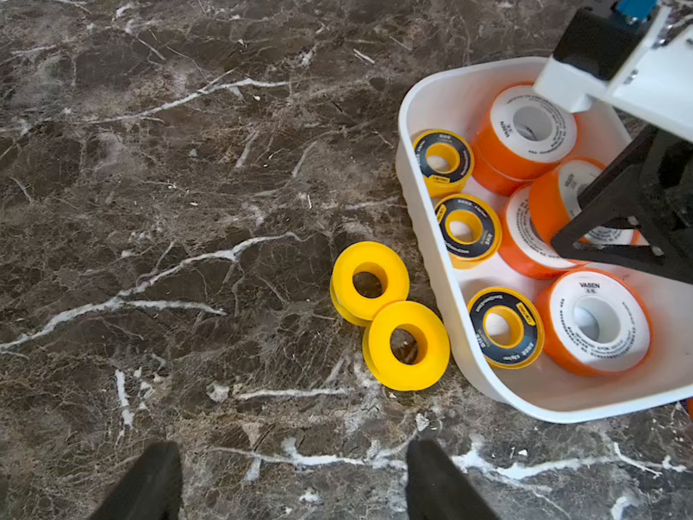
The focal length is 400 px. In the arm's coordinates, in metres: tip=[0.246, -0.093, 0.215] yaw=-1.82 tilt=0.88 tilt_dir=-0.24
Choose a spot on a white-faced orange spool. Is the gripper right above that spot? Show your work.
White-faced orange spool: at (529, 255)
Spot straight below the gripper: (296, 431)
Gap right in the image ≈ 0.180 m
Gap up in the image ≈ 0.114 m
Image right, in the arm's axes = (cos(yaw), sin(yaw)) = (cos(-1.82), sin(-1.82)) = (-0.247, -0.969)
Image up, in the arm's axes = (-sin(yaw), cos(yaw)) = (0.969, -0.247)
Move = gap right * image right + gap up * image up = 0.180 * (-0.247, -0.969) + 0.114 * (0.969, -0.247) = (0.066, -0.203) m
New position = tip + move = (0.246, -0.093) + (0.066, -0.203) = (0.312, -0.296) m
Distance to move = sqrt(0.066^2 + (-0.203)^2) = 0.213 m
Lined up (within 0.02 m)? 0.213 >= 0.02, so no
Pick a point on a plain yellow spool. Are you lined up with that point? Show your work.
Plain yellow spool: at (410, 317)
Spot straight below the gripper: (296, 431)
Gap right in the image ≈ 0.084 m
Gap up in the image ≈ 0.071 m
Image right, in the arm's axes = (cos(yaw), sin(yaw)) = (cos(-1.82), sin(-1.82)) = (-0.247, -0.969)
Image up, in the arm's axes = (-sin(yaw), cos(yaw)) = (0.969, -0.247)
Move = gap right * image right + gap up * image up = 0.084 * (-0.247, -0.969) + 0.071 * (0.969, -0.247) = (0.048, -0.099) m
New position = tip + move = (0.246, -0.093) + (0.048, -0.099) = (0.294, -0.192) m
Distance to move = sqrt(0.048^2 + (-0.099)^2) = 0.110 m
Lined up (within 0.02 m)? 0.110 >= 0.02, so no
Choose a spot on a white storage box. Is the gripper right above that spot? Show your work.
White storage box: at (450, 97)
Spot straight below the gripper: (296, 431)
Gap right in the image ≈ 0.135 m
Gap up in the image ≈ 0.242 m
Image right, in the arm's axes = (cos(yaw), sin(yaw)) = (cos(-1.82), sin(-1.82)) = (-0.247, -0.969)
Image up, in the arm's axes = (-sin(yaw), cos(yaw)) = (0.969, -0.247)
Move = gap right * image right + gap up * image up = 0.135 * (-0.247, -0.969) + 0.242 * (0.969, -0.247) = (0.201, -0.191) m
New position = tip + move = (0.246, -0.093) + (0.201, -0.191) = (0.447, -0.284) m
Distance to move = sqrt(0.201^2 + (-0.191)^2) = 0.277 m
Lined up (within 0.02 m)? 0.277 >= 0.02, so no
